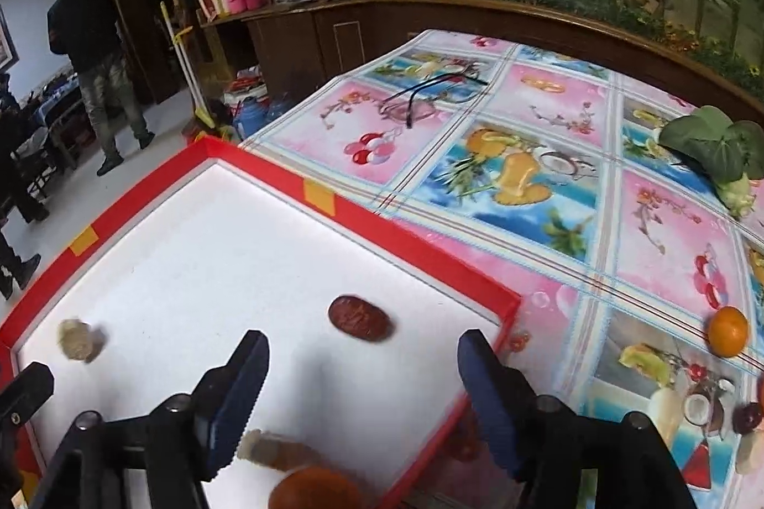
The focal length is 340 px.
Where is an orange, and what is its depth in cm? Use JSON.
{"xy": [316, 505], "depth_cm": 8.9}
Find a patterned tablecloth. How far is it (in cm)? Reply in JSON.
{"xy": [559, 151], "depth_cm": 24.4}
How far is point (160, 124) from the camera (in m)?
2.423
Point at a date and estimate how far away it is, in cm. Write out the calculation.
Pixel: (360, 318)
Opposite edges: (330, 304), (392, 335)
Size in the image = √((392 - 330)² + (335 - 304)²) = 69 px
Physical size ≈ 3.3 cm
Depth = focal length · physical size / size in the image = 340 · 3.3 / 69 = 16.3 cm
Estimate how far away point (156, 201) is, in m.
0.237
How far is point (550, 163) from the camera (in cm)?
23.6
